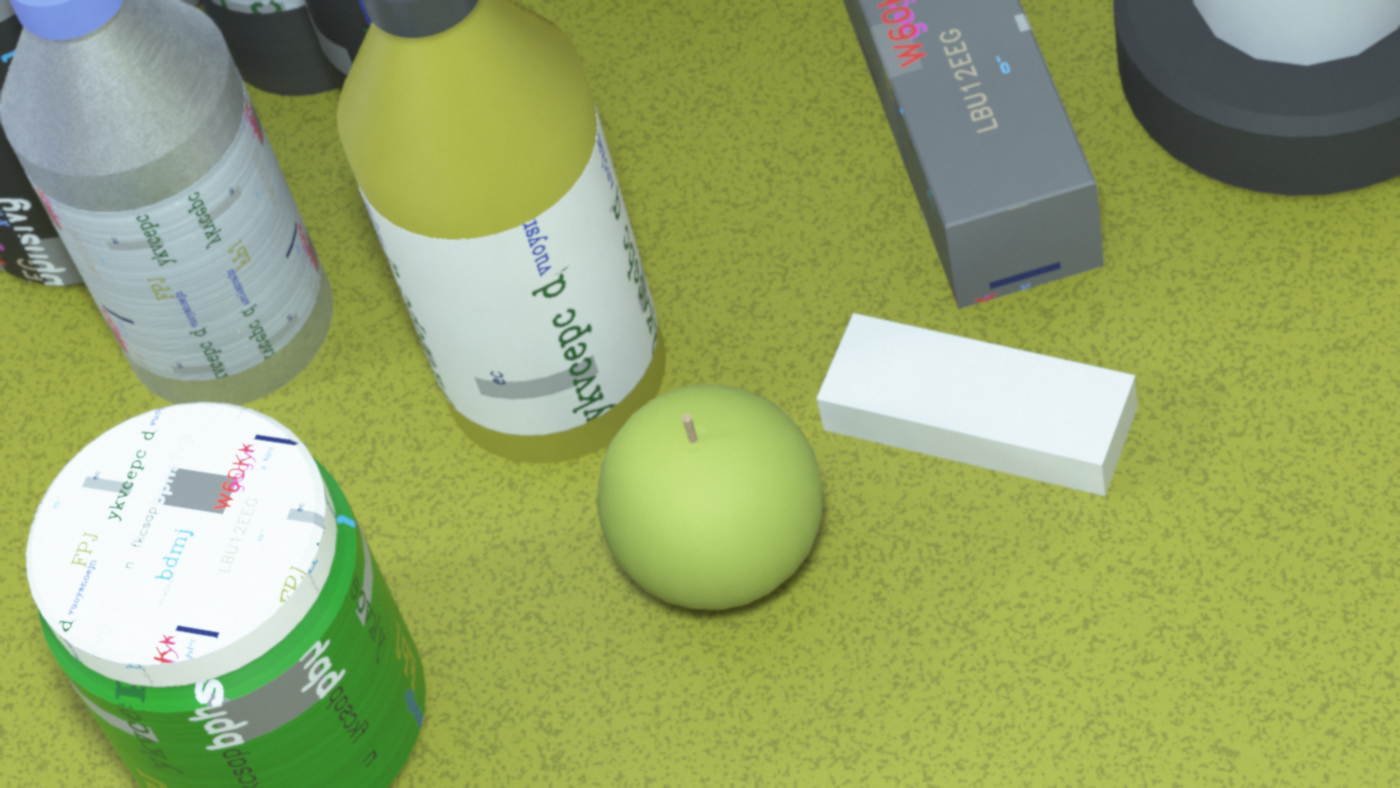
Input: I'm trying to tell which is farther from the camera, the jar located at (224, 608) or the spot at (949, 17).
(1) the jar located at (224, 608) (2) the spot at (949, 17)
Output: (2)
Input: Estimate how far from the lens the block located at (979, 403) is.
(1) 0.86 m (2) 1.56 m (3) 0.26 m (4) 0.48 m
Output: (1)
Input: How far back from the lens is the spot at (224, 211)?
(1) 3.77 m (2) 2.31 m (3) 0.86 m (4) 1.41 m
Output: (3)
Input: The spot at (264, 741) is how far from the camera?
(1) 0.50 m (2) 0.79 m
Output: (2)
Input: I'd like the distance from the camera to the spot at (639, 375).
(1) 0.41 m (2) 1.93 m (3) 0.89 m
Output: (3)
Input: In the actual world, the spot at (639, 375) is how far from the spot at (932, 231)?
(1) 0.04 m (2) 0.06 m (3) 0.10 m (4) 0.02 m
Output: (3)
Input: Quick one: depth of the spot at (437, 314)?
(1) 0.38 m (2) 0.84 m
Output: (2)
